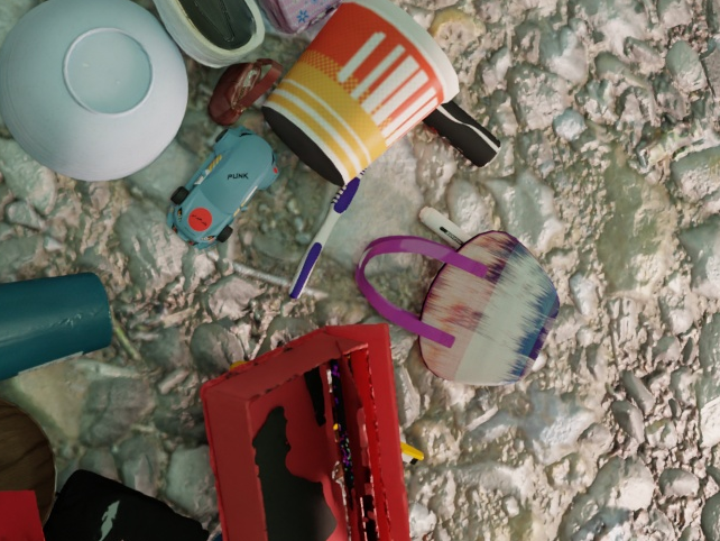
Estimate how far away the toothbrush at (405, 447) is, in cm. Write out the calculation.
Edge pixels: (234, 362), (422, 461)
True size parallel to the image plane ≈ 17.8 cm
Apparent size = √((422 − 234)² + (461 − 362)²) = 212 px
Focal length ≈ 1030 px
Distance = focal length × true size / apparent size = 1030 × 17.8 / 212 = 86.5 cm
